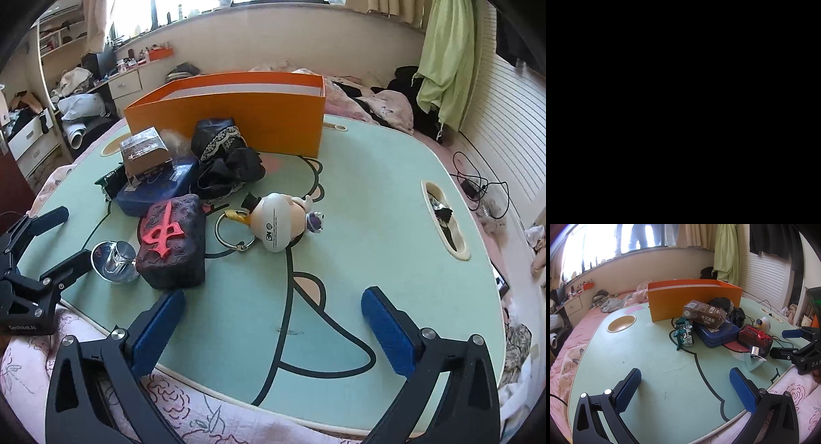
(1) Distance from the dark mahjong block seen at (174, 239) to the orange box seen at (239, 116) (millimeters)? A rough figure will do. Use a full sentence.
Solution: The direct distance between the orange box seen at (239, 116) and the dark mahjong block seen at (174, 239) works out to 129 millimetres.
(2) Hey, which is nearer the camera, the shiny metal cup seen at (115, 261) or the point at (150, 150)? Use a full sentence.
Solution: Of the shiny metal cup seen at (115, 261) and the point at (150, 150), the shallower in depth is the shiny metal cup seen at (115, 261).
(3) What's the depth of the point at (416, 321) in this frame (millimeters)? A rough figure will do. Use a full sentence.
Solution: Relative to the camera, the point at (416, 321) sits at a depth of 92 millimetres.
